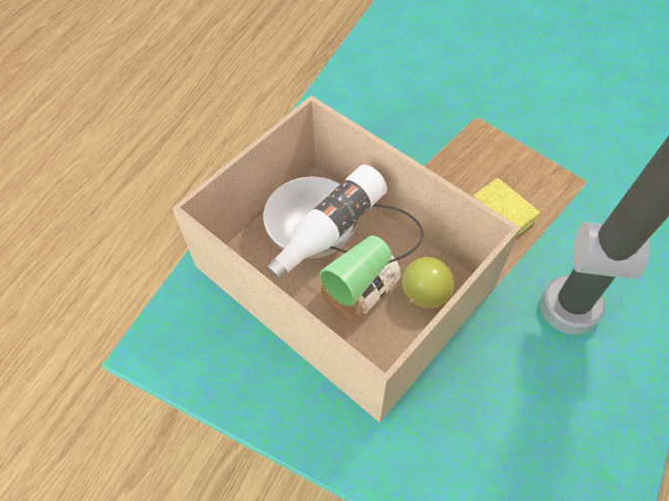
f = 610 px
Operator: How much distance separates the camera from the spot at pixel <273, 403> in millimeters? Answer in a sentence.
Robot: The z-distance from the camera to the spot at pixel <273, 403> is 912 millimetres.
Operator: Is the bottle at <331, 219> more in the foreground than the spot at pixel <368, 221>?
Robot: Yes
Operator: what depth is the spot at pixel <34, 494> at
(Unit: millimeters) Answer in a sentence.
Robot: The picture puts the spot at pixel <34, 494> at a depth of 1454 millimetres.
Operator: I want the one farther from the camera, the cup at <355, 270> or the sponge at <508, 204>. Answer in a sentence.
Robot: Between the sponge at <508, 204> and the cup at <355, 270>, the one that lies farther from the camera is the sponge.
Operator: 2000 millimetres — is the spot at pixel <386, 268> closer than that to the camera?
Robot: Yes
